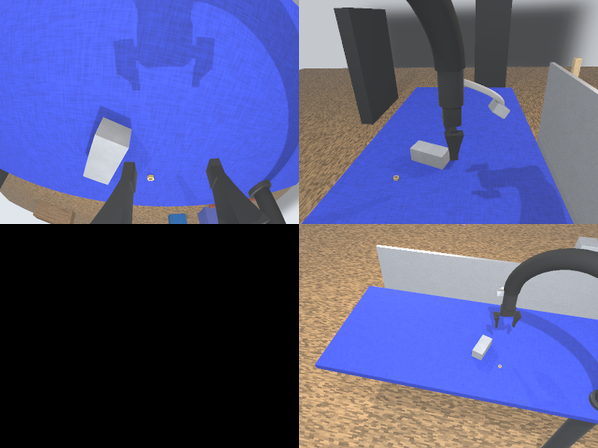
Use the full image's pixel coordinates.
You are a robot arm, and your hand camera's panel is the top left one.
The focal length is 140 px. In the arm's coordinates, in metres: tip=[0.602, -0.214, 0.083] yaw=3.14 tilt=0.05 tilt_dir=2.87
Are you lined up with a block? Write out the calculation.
Block: at (107, 151)
Spot straight below the gripper: (163, 113)
Gap right in the image ≈ -0.079 m
Gap up in the image ≈ -0.029 m
Image right, in the arm's axes = (cos(yaw), sin(yaw)) = (cos(3.14), sin(3.14)) = (-1.000, 0.002)
Image up, in the arm's axes = (-sin(yaw), cos(yaw)) = (-0.002, -1.000)
Move = gap right · image right + gap up · image up = -0.079 · (-1.000, 0.002) + (-0.029) · (-0.002, -1.000) = (0.079, 0.029) m
New position = tip + move = (0.602, -0.214) + (0.079, 0.029) = (0.681, -0.185) m
Distance to move = √(0.079² + 0.029²) = 0.084 m
Lined up (within 0.02 m)? 0.084 ≥ 0.02, so no
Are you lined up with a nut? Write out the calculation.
Nut: at (150, 177)
Spot straight below the gripper: (163, 113)
Gap right in the image ≈ -0.029 m
Gap up in the image ≈ -0.142 m
Image right, in the arm's axes = (cos(yaw), sin(yaw)) = (cos(3.14), sin(3.14)) = (-1.000, 0.002)
Image up, in the arm's axes = (-sin(yaw), cos(yaw)) = (-0.002, -1.000)
Move = gap right · image right + gap up · image up = -0.029 · (-1.000, 0.002) + (-0.142) · (-0.002, -1.000) = (0.029, 0.142) m
New position = tip + move = (0.602, -0.214) + (0.029, 0.142) = (0.631, -0.072) m
Distance to move = √(0.029² + 0.142²) = 0.145 m
Lined up (within 0.02 m)? 0.145 ≥ 0.02, so no
